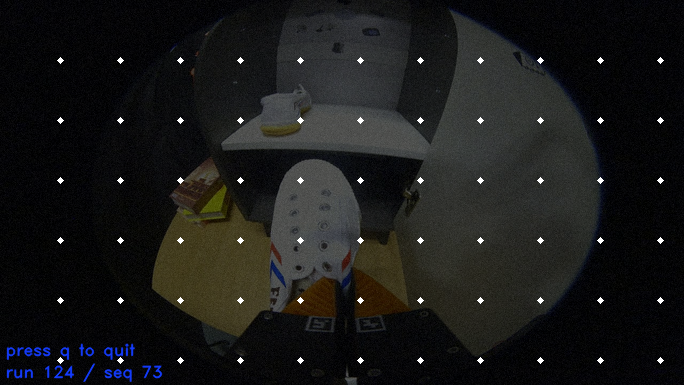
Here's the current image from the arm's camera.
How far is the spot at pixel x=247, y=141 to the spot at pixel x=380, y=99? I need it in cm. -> 35.5 cm.
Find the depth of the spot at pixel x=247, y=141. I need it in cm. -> 21.8 cm.
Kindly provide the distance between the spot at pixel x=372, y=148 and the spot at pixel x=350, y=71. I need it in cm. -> 29.5 cm.
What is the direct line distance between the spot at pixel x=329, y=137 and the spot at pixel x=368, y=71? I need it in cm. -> 28.8 cm.
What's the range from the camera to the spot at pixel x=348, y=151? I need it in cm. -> 23.8 cm.
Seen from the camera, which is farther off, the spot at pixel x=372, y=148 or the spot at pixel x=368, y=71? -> The spot at pixel x=368, y=71.
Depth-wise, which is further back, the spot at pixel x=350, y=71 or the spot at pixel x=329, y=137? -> The spot at pixel x=350, y=71.
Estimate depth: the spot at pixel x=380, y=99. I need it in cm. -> 38.5 cm.
